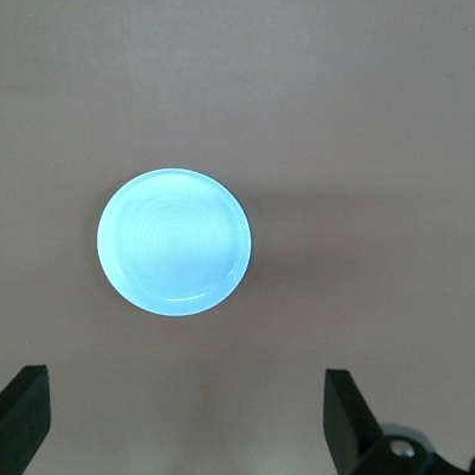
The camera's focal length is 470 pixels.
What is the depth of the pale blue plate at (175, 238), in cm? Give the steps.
Real span ≈ 18.5 cm
Edges: (97, 242), (250, 242)
Span in the image = 250 - 97 = 153 px
Distance = focal length * real span / span in the image = 470 * 18.5 / 153 = 56.8 cm
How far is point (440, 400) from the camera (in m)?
0.62
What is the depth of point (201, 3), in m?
0.52
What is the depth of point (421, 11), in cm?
51.8
